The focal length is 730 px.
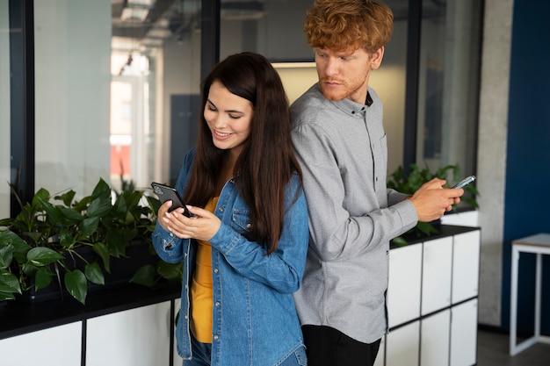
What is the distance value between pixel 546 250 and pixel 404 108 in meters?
1.20

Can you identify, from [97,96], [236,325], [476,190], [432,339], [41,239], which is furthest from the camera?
[476,190]

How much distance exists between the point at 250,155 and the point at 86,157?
131 cm

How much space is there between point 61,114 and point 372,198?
1.32m

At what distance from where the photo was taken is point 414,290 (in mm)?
3389

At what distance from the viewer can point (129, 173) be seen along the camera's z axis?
280 cm

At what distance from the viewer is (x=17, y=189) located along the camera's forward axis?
231 cm

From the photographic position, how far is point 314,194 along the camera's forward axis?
1486 mm

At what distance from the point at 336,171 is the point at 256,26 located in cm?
217

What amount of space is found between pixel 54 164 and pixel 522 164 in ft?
11.4

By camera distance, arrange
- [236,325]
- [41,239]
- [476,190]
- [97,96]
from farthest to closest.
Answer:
[476,190] → [97,96] → [41,239] → [236,325]

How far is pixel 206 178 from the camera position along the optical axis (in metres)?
1.57

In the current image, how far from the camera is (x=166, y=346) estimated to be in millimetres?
2213

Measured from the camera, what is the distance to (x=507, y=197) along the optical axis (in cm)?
503

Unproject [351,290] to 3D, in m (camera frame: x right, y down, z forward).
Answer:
(0.17, 0.23, 1.59)

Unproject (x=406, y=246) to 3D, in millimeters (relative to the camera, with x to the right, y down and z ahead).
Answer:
(596, 287, 3305)

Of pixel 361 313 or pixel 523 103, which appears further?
pixel 523 103

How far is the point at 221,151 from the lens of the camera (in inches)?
62.7

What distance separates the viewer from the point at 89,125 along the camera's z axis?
2.61 metres

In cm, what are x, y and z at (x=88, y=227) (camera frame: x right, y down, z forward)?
(-54, 13, 209)

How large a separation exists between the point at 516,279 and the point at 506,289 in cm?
67

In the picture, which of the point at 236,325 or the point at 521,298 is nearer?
the point at 236,325

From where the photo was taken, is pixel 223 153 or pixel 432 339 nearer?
pixel 223 153
